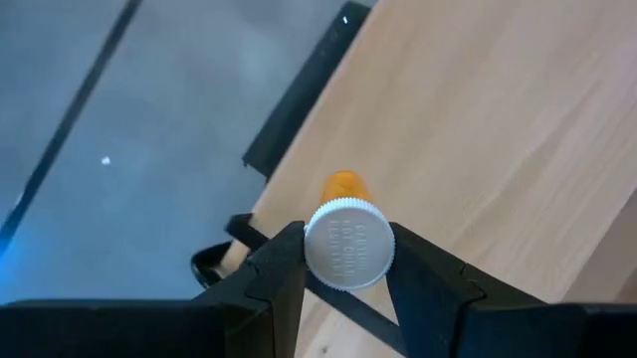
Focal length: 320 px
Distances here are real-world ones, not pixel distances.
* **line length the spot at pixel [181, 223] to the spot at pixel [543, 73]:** 1.40 m
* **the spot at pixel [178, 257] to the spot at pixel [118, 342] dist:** 1.48 m
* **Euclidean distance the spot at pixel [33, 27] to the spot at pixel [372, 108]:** 2.08 m
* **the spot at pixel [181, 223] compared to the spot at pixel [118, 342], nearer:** The spot at pixel [118, 342]
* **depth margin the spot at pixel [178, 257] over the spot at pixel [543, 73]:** 1.17 m
